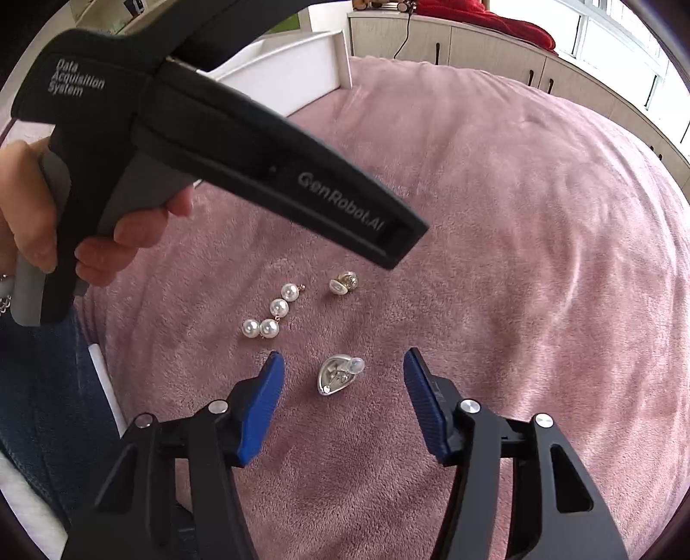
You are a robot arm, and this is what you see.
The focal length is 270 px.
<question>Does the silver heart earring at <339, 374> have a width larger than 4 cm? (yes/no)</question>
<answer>no</answer>
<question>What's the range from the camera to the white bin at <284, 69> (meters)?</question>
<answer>The white bin at <284, 69> sits about 0.231 m away.</answer>
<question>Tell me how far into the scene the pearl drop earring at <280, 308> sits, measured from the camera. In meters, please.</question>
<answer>About 0.159 m.</answer>
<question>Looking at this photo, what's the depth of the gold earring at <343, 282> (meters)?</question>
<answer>The depth is 0.168 m.</answer>
